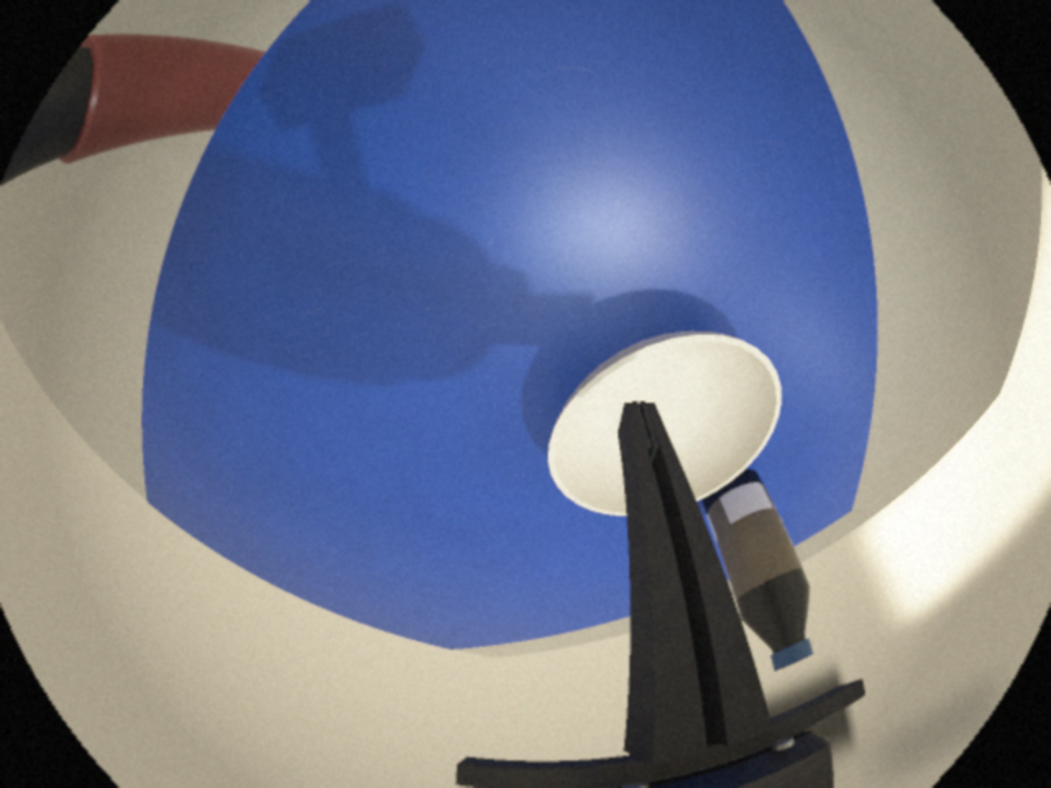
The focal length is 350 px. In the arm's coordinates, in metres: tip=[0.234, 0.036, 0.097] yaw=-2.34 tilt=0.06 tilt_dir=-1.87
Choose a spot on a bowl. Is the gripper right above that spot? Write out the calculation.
Bowl: at (695, 407)
Where the gripper would land: (614, 363)
Gap right in the picture ≈ 0.060 m
Gap up in the picture ≈ -0.041 m
Picture right, in the arm's axes = (cos(yaw), sin(yaw)) = (cos(-2.34), sin(-2.34)) = (-0.696, -0.718)
Picture up, in the arm's axes = (-sin(yaw), cos(yaw)) = (0.718, -0.696)
Move = gap right × picture right + gap up × picture up = 0.060 × (-0.696, -0.718) + (-0.041) × (0.718, -0.696) = (-0.071, -0.015) m
New position = tip + move = (0.234, 0.036) + (-0.071, -0.015) = (0.163, 0.021) m
Length of the move = √((-0.071)² + (-0.015)²) = 0.073 m
Lined up (within 0.02 m)? 0.073 ≥ 0.02, so no
